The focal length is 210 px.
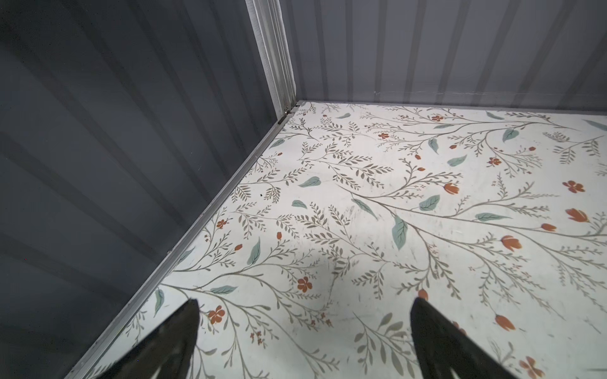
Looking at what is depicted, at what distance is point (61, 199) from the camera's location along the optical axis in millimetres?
212

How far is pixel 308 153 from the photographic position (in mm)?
348

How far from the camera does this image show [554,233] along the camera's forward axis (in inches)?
7.94

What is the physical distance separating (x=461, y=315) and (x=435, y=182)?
0.467 ft

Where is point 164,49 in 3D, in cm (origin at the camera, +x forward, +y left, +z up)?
(27.2, 17.8, 16.7)

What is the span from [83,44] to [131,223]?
185mm

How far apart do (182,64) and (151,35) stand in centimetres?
4.3

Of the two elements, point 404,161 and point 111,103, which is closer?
point 111,103

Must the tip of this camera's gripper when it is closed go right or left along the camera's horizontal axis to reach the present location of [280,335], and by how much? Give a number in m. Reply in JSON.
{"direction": "left", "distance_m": 0.020}

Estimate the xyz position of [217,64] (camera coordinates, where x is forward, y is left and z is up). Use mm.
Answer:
(346, 141, 191)

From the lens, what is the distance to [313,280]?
0.214 metres

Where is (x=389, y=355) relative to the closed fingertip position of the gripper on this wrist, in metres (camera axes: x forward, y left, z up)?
(0.072, -0.067, -0.070)

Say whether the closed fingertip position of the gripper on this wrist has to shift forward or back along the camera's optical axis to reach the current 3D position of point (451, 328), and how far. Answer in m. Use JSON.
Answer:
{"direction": "back", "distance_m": 0.020}

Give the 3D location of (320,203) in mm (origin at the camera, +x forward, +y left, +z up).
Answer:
(276, -22, -17)

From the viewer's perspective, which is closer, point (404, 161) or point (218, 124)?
point (404, 161)

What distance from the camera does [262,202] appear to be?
11.59 inches

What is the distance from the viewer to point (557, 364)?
14.7cm

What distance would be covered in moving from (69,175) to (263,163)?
0.219 meters

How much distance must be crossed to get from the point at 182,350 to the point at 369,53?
0.462 m

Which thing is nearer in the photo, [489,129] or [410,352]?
[410,352]

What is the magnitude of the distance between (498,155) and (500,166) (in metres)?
0.020

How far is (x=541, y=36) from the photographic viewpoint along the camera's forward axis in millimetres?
295

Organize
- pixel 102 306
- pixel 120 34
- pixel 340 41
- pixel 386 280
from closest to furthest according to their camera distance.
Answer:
pixel 386 280 < pixel 120 34 < pixel 102 306 < pixel 340 41

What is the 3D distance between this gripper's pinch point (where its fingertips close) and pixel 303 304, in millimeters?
119

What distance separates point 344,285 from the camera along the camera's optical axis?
206 mm

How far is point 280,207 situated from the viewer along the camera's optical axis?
0.929ft

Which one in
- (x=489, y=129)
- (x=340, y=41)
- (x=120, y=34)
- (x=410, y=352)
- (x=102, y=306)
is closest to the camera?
(x=410, y=352)
